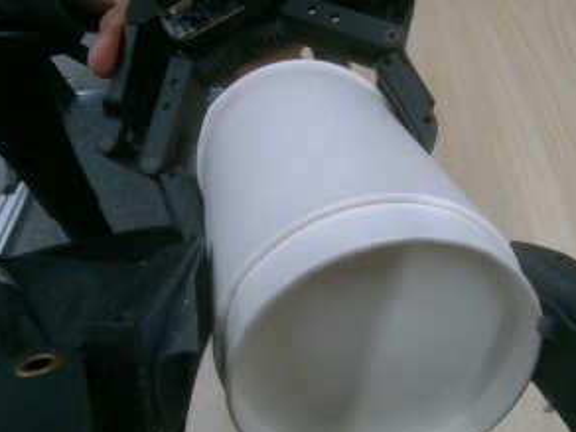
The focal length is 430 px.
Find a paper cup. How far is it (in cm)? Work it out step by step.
Pixel: (377, 306)
Opposite edges: (214, 279), (509, 251)
Size in pixels = sqrt((509 - 214)**2 + (279 - 251)**2) = 296 px
Real size ~ 5.3 cm
Distance = focal length * real size / size in pixels = 430 * 5.3 / 296 = 7.7 cm
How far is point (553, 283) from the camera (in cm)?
8.1
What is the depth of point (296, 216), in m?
0.07
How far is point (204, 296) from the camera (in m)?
0.08
